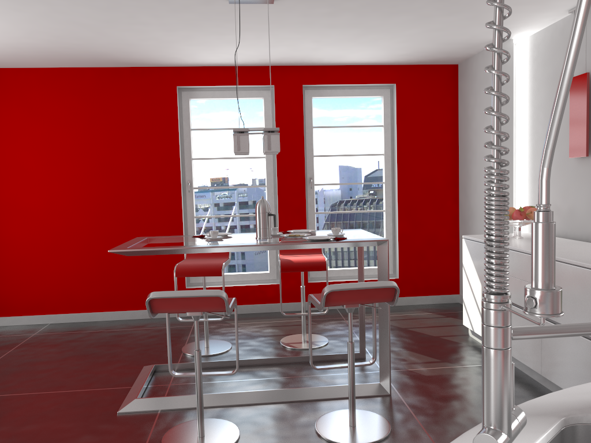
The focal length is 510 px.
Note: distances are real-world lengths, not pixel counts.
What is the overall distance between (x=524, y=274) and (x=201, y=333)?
2.84m

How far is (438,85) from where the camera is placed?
217 inches

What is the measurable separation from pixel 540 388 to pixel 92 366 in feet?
10.6

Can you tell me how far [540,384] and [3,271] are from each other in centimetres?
498

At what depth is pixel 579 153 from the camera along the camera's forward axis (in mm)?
3787

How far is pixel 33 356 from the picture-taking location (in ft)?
13.9

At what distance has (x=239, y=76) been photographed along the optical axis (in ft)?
17.4

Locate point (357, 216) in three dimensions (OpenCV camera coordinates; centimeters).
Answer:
(68, -6, 565)

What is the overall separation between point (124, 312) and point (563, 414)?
4936 millimetres

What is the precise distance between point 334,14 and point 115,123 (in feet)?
8.61

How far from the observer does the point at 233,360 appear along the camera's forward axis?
386cm

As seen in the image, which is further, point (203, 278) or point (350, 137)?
point (350, 137)

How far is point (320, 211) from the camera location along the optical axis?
5605mm

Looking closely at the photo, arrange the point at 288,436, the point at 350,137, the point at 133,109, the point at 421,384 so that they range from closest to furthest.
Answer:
the point at 288,436
the point at 421,384
the point at 133,109
the point at 350,137

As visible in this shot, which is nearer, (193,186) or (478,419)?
(478,419)

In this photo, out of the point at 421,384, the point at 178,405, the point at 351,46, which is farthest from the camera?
the point at 351,46

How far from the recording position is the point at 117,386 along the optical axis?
354 cm

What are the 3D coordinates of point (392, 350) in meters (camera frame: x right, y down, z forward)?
(0.78, 1.04, 4.13)

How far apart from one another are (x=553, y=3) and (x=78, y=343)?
4.71 meters

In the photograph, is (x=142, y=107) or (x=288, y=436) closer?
(x=288, y=436)

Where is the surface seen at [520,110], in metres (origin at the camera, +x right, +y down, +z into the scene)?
(2.06, -1.02, 4.68)

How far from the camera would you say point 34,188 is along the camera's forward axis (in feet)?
17.0

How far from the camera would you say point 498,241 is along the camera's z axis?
72 centimetres
